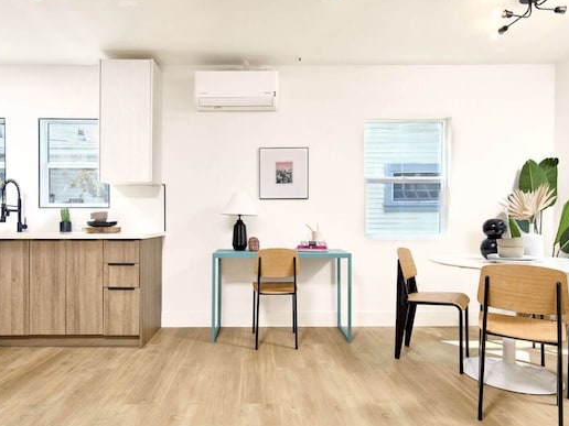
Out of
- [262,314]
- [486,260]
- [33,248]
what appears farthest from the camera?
[262,314]

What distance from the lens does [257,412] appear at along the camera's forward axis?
198 cm

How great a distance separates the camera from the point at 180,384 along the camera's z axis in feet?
7.65

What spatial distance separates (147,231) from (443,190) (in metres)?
3.20

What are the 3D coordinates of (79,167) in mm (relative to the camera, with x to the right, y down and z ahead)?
(-2160, -480, 3736)

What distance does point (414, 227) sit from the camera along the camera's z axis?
12.4 feet

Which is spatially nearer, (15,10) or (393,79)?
(15,10)

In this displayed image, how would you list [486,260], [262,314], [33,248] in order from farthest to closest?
[262,314] → [33,248] → [486,260]

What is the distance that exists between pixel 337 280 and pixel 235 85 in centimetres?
221

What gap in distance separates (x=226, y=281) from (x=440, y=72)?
10.4ft

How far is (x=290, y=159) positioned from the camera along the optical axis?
12.0 ft

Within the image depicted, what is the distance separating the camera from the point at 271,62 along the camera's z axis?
3.61 metres

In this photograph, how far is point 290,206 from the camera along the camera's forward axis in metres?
3.69

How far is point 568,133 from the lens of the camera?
137 inches

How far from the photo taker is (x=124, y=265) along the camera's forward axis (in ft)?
10.0

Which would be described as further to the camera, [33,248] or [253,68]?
[253,68]

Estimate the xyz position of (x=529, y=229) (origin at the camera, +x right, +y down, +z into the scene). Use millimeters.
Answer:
(2575, 172, 3586)

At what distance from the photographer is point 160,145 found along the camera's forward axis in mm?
3657

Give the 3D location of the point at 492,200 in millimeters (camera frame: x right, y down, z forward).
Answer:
(2223, -131, 3661)

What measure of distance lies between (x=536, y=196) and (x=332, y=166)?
72.1 inches

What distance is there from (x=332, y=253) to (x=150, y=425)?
74.6 inches

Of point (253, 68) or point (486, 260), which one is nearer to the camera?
point (486, 260)

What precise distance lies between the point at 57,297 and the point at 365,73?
11.9ft
